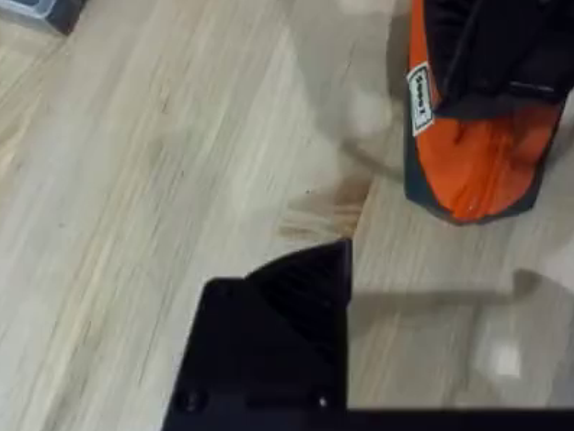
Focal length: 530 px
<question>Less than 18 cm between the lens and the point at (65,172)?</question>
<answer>no</answer>
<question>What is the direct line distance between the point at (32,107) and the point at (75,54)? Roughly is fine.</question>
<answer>about 0.05 m</answer>
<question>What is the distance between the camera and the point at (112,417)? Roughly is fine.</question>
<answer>about 0.32 m</answer>
